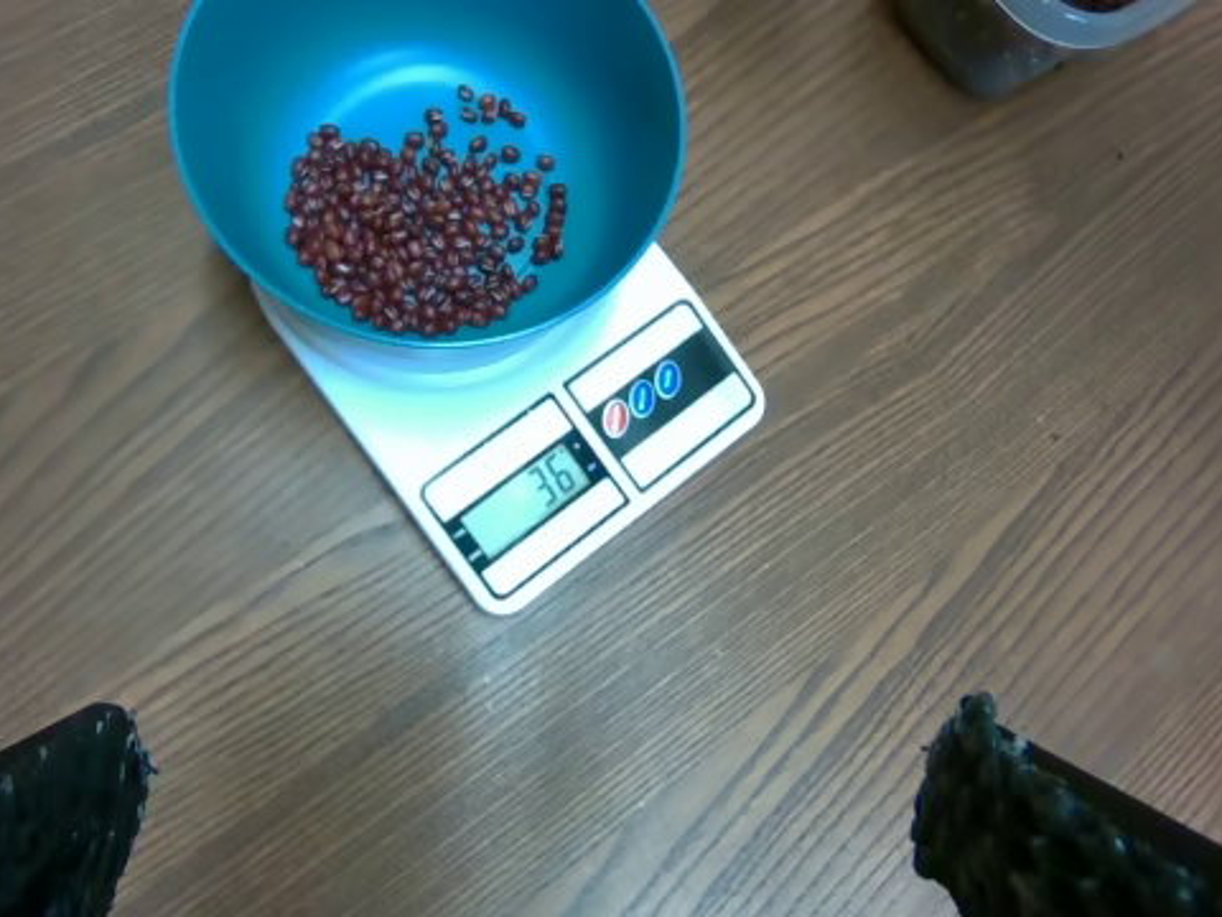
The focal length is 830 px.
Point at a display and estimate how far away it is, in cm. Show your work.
Location: (512, 510)
Edges: (474, 539), (576, 463)
Apparent size = √((576 − 474)² + (539 − 463)²) = 127 px
Actual size ≈ 5.1 cm
Distance from the camera = focal length × actual size ÷ apparent size = 830 × 5.1 ÷ 127 = 33.3 cm
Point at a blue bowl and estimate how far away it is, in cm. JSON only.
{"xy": [286, 67], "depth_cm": 30.4}
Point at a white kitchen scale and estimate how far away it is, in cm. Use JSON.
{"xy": [530, 436], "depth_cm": 33.1}
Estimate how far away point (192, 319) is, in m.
0.343
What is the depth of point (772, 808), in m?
0.336
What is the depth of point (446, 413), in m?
0.325
